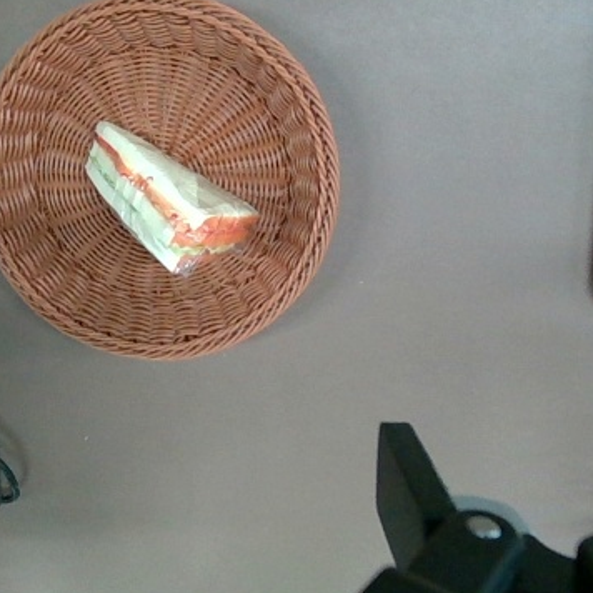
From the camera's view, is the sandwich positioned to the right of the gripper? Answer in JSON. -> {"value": false}
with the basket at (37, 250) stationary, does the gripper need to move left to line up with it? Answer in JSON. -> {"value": true}
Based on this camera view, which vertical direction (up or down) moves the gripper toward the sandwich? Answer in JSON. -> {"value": "up"}
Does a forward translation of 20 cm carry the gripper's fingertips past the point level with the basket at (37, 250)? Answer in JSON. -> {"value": false}
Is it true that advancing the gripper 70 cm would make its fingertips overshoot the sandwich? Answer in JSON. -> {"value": true}
